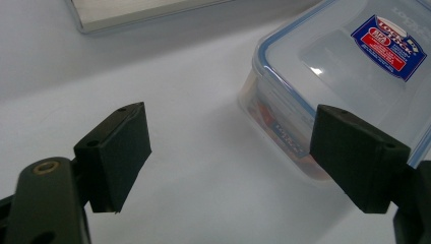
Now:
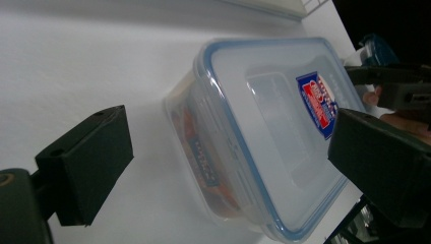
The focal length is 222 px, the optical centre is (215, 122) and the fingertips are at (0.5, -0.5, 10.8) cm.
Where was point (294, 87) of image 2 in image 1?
[351, 45]
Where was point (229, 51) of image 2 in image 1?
[278, 42]
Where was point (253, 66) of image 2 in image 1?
[304, 45]
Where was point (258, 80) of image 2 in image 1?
[313, 55]
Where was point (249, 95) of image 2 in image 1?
[309, 72]
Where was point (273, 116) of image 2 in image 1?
[338, 81]
